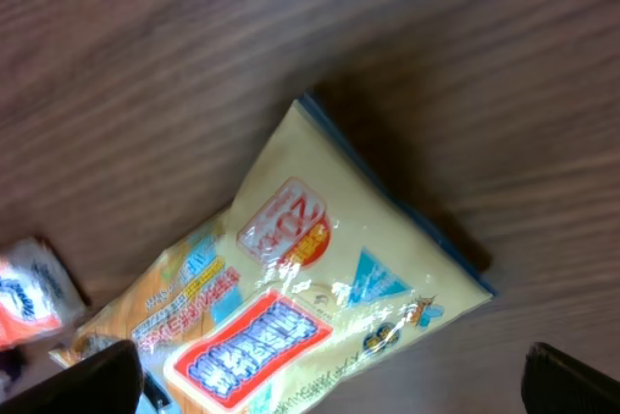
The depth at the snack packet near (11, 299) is 0.208 m.
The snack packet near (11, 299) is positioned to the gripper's left.
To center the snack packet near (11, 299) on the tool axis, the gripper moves 0.170 m to the left and 0.055 m down.
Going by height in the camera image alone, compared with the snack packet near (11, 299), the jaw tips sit lower.
